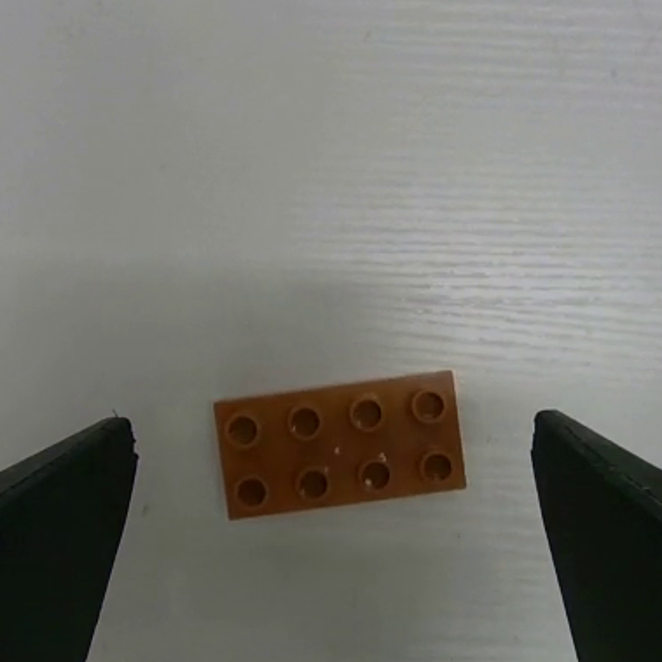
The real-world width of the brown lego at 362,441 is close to 3.2 cm.
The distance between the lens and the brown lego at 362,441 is 18.4 cm.
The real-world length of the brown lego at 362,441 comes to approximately 6.3 cm.
